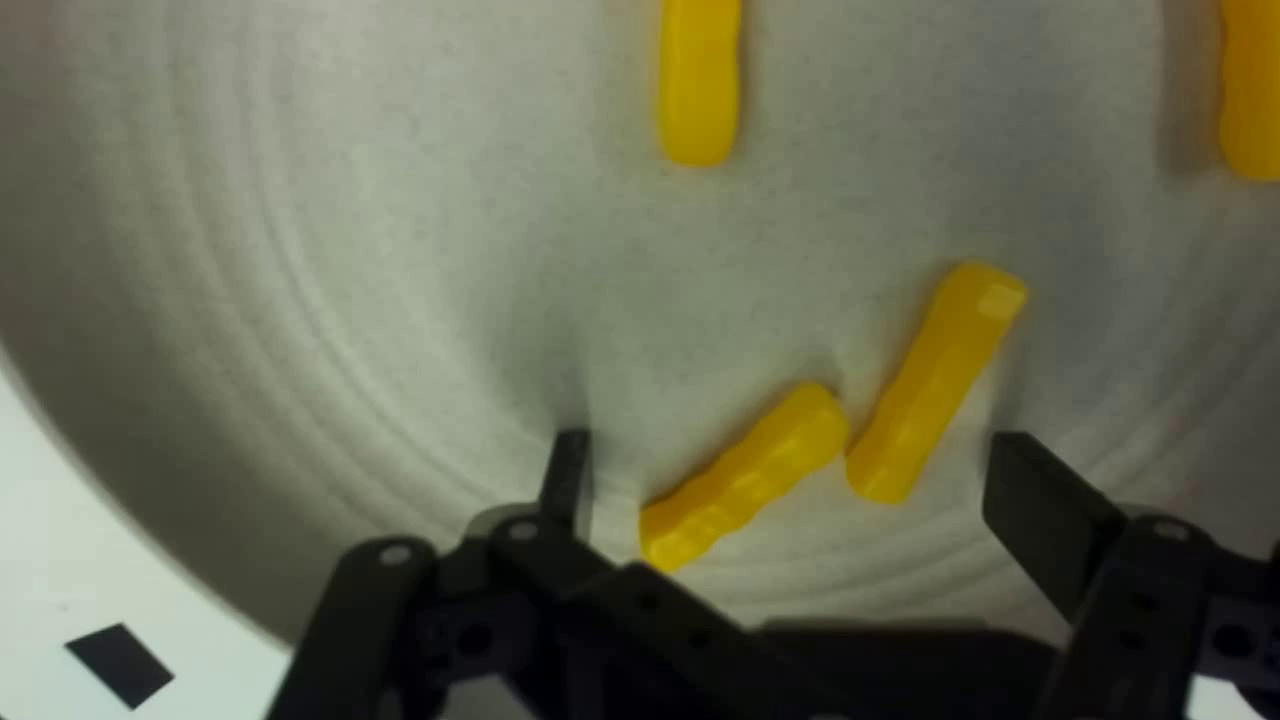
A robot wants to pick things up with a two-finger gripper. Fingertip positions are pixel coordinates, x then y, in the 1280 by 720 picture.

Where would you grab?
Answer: [[833, 352], [1001, 399]]

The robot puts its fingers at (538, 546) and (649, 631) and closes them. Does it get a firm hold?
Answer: No

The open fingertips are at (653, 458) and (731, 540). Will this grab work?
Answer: Yes

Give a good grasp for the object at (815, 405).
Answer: [[686, 411], [787, 517]]

